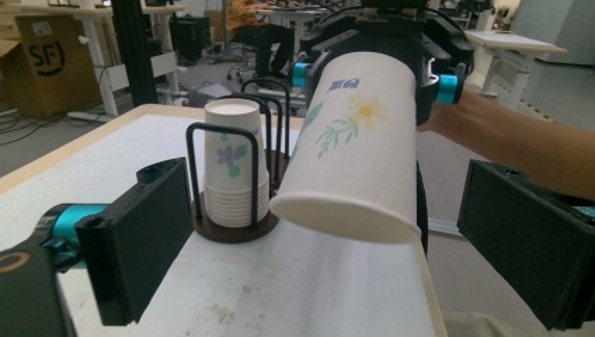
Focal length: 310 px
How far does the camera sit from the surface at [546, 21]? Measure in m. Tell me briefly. 3.67 metres or so.
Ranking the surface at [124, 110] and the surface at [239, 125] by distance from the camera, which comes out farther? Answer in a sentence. The surface at [124, 110] is the more distant one.
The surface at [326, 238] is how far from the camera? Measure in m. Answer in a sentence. The depth is 0.34 metres.
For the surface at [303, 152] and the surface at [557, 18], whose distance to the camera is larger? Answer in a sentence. The surface at [557, 18] lies farther out.
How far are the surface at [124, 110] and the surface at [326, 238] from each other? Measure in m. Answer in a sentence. It's about 2.27 metres.
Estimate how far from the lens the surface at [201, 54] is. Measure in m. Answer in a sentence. It's 3.76 metres away.
